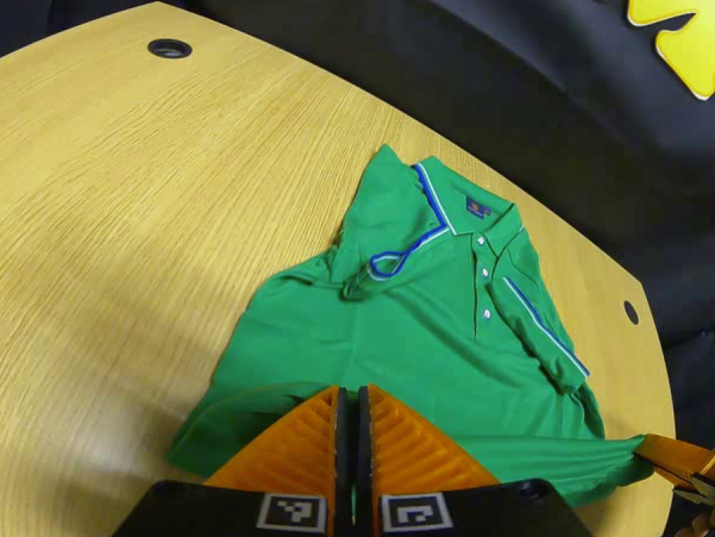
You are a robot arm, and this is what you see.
Please verify whether the lens is less than 10 cm from the spot at pixel (162, 156).
No.

Please verify whether the lens is less than 50 cm from the spot at pixel (123, 197).
Yes.

Please verify whether the lens is less than 80 cm from the spot at pixel (595, 338).
Yes.

Please verify whether the lens is less than 12 cm from the spot at pixel (160, 250).
No.

Please verify whether the lens is less than 14 cm from the spot at pixel (369, 241).
No.

Please verify whether the lens is less than 20 cm from the spot at pixel (625, 370).
No.

Given 13 cm, is the spot at pixel (330, 194) nearer the camera than that?
No.

